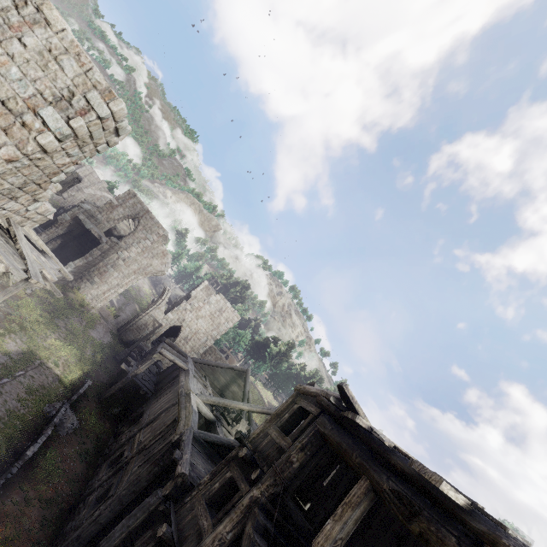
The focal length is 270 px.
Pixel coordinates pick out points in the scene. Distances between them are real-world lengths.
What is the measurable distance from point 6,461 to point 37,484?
4.94 ft

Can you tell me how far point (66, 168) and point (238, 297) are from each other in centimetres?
7098

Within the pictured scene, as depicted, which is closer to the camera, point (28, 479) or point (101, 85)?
point (101, 85)

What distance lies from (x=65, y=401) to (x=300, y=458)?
14.6m

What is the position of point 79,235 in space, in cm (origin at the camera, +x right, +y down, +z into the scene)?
(-1931, -378, 2716)

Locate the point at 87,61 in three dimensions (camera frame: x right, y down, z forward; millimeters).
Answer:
(-5007, -5721, 7367)

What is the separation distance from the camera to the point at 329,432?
717 cm

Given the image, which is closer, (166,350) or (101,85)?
(101,85)

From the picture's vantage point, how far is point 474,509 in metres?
4.15

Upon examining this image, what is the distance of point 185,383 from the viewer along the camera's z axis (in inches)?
692

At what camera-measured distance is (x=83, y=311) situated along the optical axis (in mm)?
25359

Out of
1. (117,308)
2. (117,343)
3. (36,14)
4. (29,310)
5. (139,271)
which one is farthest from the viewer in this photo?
(117,308)

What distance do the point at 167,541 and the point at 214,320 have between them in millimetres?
25703

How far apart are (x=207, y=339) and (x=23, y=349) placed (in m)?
18.3

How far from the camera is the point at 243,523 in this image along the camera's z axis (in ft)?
21.9

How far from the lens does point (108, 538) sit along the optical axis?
8.23 m

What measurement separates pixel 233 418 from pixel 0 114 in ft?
65.0

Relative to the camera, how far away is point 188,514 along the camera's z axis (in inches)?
312

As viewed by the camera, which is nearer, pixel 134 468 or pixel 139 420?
pixel 134 468

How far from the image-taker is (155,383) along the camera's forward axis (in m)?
21.7

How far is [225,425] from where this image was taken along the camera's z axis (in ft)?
53.8

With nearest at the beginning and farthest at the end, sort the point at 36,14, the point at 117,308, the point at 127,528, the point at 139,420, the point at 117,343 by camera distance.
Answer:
the point at 36,14 < the point at 127,528 < the point at 139,420 < the point at 117,343 < the point at 117,308

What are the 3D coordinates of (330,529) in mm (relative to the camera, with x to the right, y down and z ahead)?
(1089, 4906, 5242)
